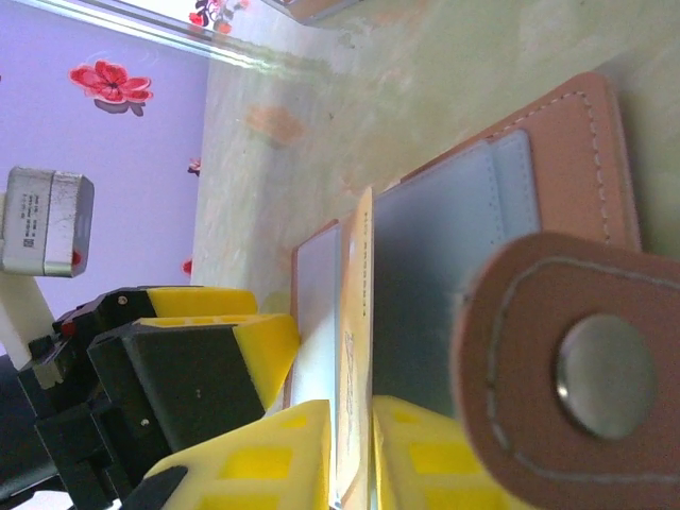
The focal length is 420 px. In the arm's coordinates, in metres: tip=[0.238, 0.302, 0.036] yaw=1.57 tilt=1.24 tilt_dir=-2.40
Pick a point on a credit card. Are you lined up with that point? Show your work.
Credit card: at (356, 404)
Spot straight below the gripper: (359, 417)
Gap right in the picture ≈ -0.003 m
Gap up in the picture ≈ 0.003 m
Picture right, in the arm's axes = (cos(yaw), sin(yaw)) = (cos(1.57), sin(1.57)) = (0.001, 1.000)
Picture up, in the arm's axes = (-sin(yaw), cos(yaw)) = (-1.000, 0.001)
Move = gap right * picture right + gap up * picture up = -0.003 * (0.001, 1.000) + 0.003 * (-1.000, 0.001) = (-0.003, -0.003) m
Goal = tip + move = (0.238, 0.302) + (-0.003, -0.003) = (0.235, 0.299) m
Distance to move = sqrt((-0.003)^2 + (-0.003)^2) = 0.004 m
Lined up (within 0.02 m)? 0.004 < 0.02, so yes
